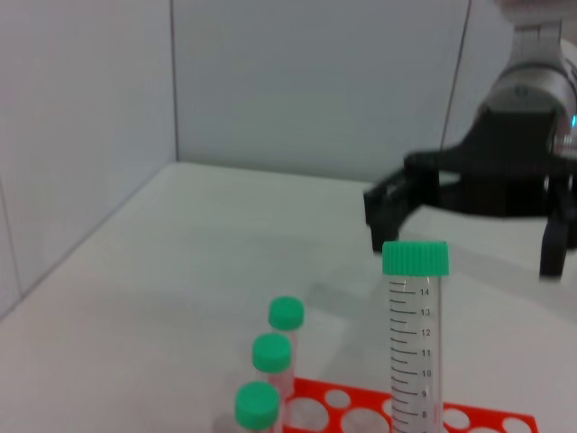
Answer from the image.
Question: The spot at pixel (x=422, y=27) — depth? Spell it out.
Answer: Sixty-nine centimetres.

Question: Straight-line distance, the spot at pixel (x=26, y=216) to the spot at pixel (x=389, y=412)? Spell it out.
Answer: Thirty-five centimetres.

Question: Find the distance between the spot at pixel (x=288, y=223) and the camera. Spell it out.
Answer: Sixty-six centimetres.

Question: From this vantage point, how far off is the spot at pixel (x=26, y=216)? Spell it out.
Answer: Forty-nine centimetres.

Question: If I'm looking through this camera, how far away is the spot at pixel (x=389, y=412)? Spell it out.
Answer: Thirty-four centimetres.

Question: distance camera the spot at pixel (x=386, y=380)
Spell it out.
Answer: Forty-four centimetres.

